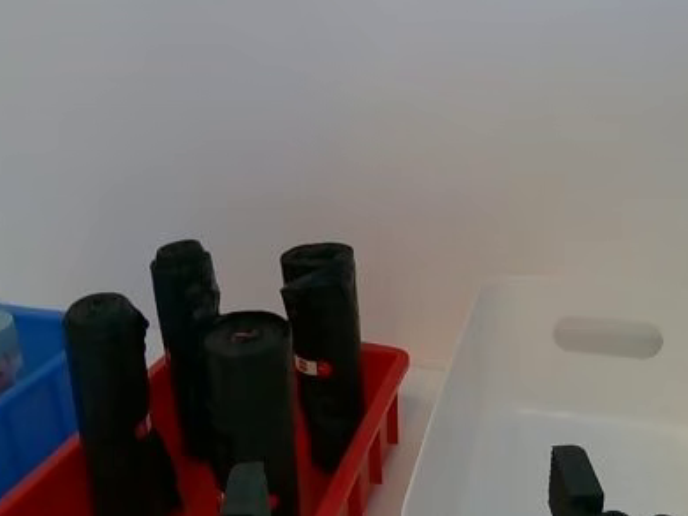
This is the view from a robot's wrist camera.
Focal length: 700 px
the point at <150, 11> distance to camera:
58.7 centimeters
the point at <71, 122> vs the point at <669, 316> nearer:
The point at <669, 316>
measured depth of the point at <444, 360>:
62.3 centimeters
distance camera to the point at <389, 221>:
58.7 centimeters
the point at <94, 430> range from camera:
39.0 centimeters
